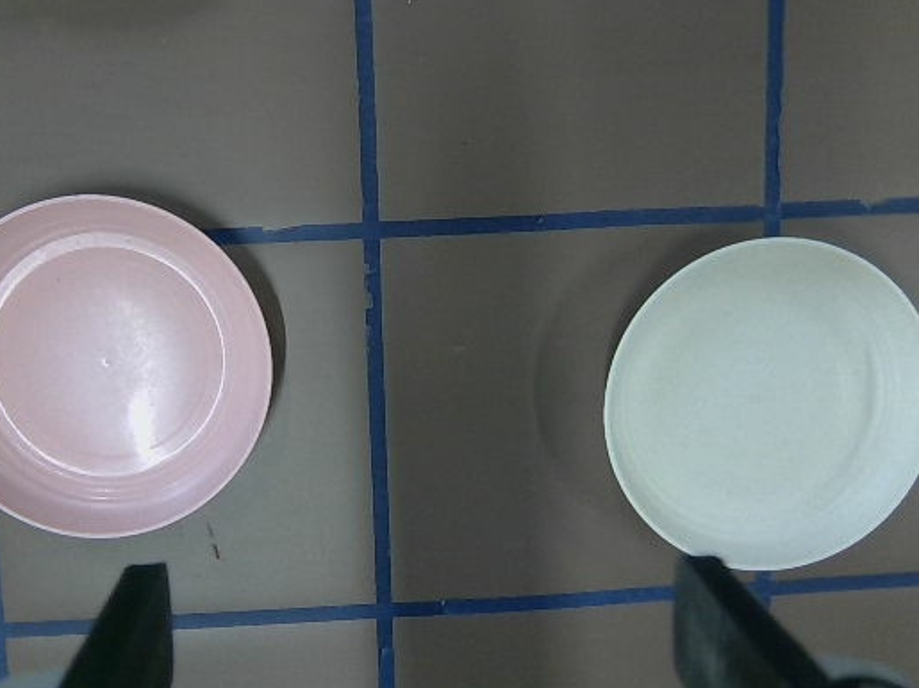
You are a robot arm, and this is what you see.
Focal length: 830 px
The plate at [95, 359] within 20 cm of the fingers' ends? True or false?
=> False
